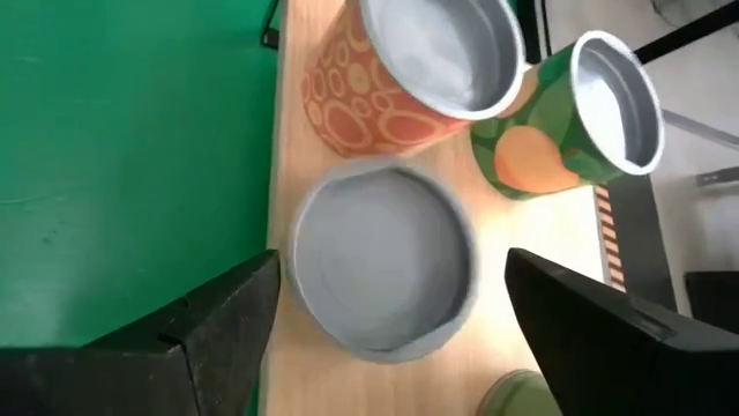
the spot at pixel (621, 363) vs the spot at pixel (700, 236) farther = the spot at pixel (700, 236)
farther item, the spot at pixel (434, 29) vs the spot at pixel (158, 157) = the spot at pixel (158, 157)
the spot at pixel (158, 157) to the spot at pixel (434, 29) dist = 12.7 centimeters
